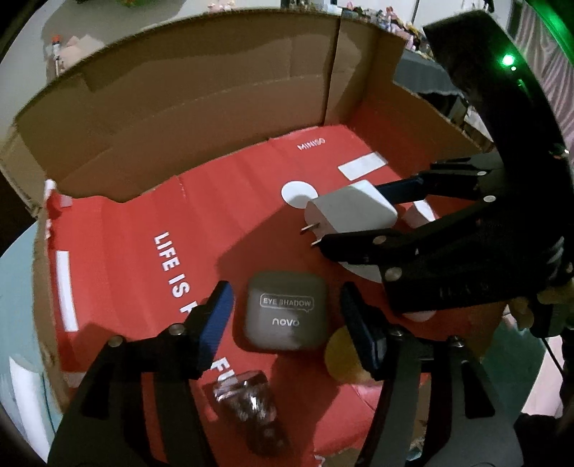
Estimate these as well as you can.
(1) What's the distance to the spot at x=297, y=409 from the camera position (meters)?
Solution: 0.102 m
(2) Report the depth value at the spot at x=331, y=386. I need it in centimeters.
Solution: 11.2 cm
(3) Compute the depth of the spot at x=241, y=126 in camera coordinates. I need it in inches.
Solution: 7.5 in
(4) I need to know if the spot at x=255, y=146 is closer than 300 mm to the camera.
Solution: Yes
